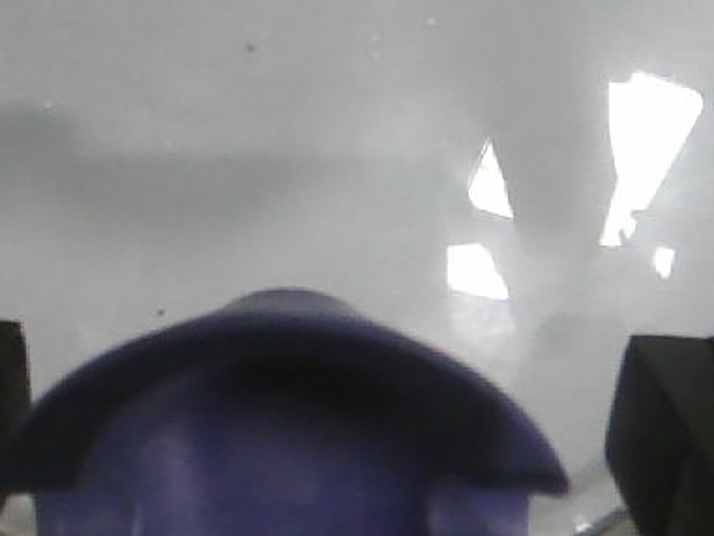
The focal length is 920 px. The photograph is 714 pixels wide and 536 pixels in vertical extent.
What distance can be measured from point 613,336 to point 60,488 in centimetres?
9.9

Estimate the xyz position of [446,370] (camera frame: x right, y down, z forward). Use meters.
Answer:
(0.009, 0.010, 0.089)

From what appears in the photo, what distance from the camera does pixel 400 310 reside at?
0.157 m

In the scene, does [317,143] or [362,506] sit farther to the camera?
[317,143]

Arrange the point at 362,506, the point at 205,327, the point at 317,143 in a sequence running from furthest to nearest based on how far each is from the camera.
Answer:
the point at 317,143 > the point at 362,506 > the point at 205,327

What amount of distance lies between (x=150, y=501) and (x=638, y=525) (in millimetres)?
53

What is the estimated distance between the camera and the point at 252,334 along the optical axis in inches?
3.49

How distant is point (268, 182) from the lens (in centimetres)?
14.5

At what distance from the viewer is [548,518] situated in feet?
0.603

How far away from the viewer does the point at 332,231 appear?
0.149m

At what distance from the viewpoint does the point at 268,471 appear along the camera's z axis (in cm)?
10.6

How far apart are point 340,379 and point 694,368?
0.122ft

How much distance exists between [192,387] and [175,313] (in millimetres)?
59

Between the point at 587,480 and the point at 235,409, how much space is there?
0.322 feet

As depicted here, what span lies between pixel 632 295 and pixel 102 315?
0.292 ft

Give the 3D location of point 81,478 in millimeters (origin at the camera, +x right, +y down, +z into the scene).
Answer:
(-29, 22, 99)

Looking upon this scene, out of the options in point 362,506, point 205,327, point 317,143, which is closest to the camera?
point 205,327

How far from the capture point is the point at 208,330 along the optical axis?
0.285 feet

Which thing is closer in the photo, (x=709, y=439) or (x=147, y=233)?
(x=709, y=439)

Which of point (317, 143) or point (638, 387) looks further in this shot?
point (317, 143)

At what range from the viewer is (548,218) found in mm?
150

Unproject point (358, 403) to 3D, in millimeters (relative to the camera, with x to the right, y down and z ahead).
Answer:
(0, 15, 102)

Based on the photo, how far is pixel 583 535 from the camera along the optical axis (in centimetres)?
18.3
